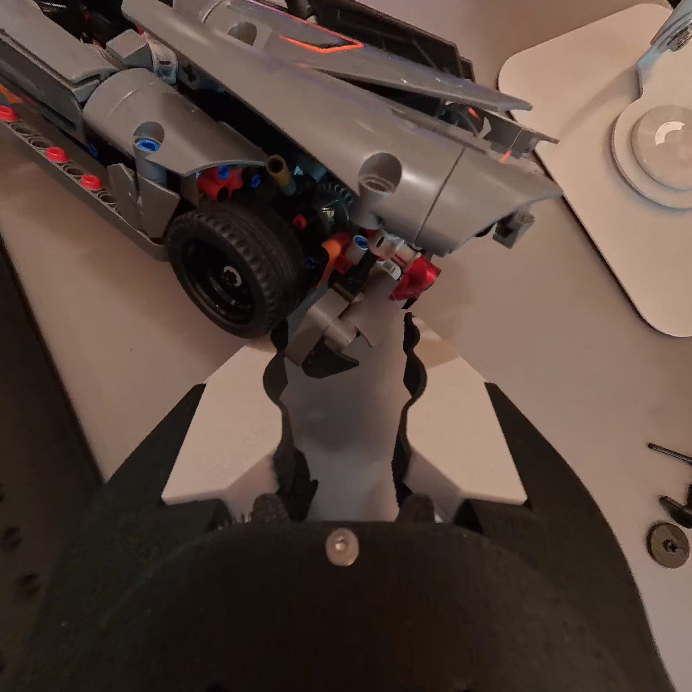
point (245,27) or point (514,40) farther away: Point (514,40)
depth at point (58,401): 0.151 m
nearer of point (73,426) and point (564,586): Point (564,586)
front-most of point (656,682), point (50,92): Point (656,682)
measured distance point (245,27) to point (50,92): 0.069 m
